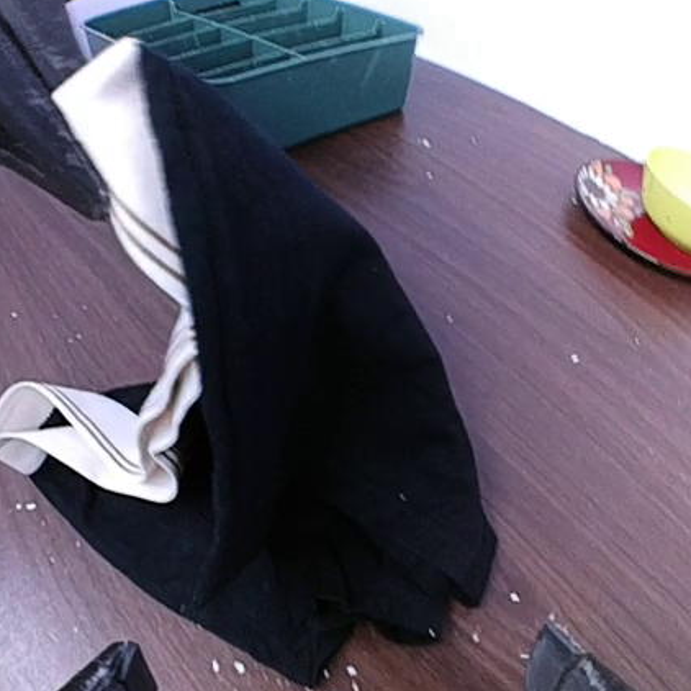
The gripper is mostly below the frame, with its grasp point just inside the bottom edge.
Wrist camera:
Q1. How far apart sideways are the gripper tips and the black fabric at pixel column 326, row 511, and in what direction? Tell me briefly.
A1. I'd say 0.2 inches to the left.

Q2. The black fabric at pixel column 326, row 511 is how far from the camera? Tell me briefly.
A2. 9.5 inches.

